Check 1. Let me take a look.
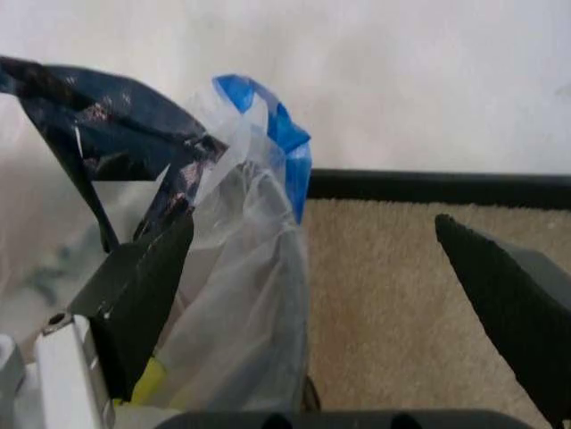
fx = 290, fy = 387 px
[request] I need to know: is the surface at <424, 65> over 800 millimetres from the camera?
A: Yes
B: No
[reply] B
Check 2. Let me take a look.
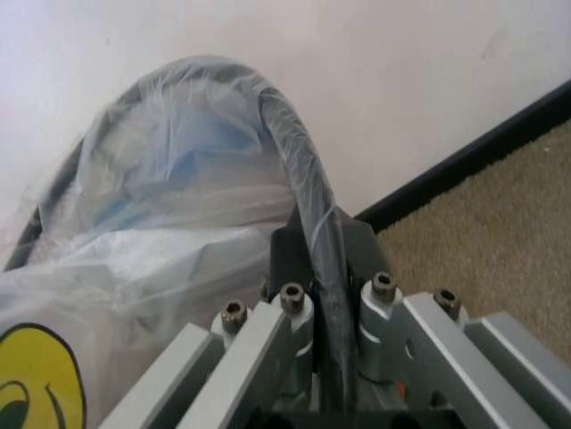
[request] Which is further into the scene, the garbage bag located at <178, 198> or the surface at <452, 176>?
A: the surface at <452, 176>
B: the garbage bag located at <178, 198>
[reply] A
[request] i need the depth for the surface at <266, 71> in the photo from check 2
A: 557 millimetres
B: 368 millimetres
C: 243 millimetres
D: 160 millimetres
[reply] B
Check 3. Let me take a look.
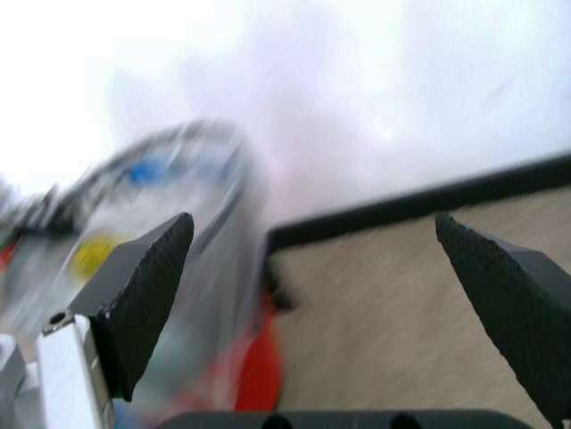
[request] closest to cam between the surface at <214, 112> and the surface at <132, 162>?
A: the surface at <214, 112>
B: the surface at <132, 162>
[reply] B
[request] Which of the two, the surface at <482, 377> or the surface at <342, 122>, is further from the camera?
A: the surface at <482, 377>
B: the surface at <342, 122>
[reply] B
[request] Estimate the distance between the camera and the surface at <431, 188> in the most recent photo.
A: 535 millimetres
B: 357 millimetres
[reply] A
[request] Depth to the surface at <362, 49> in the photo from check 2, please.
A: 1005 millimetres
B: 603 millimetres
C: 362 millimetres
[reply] C
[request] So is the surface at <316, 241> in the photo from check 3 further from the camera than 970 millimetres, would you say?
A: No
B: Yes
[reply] A
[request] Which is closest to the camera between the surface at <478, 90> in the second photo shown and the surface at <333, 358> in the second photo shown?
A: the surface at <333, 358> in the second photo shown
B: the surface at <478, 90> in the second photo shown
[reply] A
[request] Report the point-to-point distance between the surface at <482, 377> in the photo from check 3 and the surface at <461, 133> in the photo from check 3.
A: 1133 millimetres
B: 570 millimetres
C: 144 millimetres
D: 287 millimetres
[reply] D
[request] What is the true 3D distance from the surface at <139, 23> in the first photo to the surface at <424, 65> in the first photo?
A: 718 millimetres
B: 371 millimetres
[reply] B
